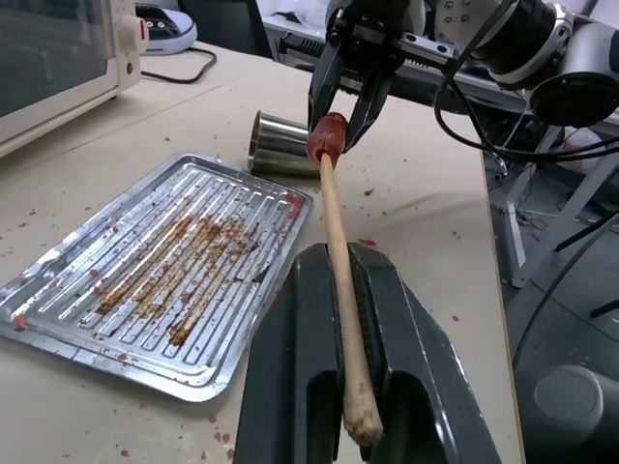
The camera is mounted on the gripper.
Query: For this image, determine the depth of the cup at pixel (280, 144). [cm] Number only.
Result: 37.1
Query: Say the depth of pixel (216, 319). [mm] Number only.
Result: 226
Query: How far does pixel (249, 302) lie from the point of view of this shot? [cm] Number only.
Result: 23.8
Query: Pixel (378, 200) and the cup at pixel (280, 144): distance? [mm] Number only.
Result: 111
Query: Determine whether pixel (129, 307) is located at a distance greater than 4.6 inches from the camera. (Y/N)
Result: Y
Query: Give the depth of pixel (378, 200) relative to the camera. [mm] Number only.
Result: 377
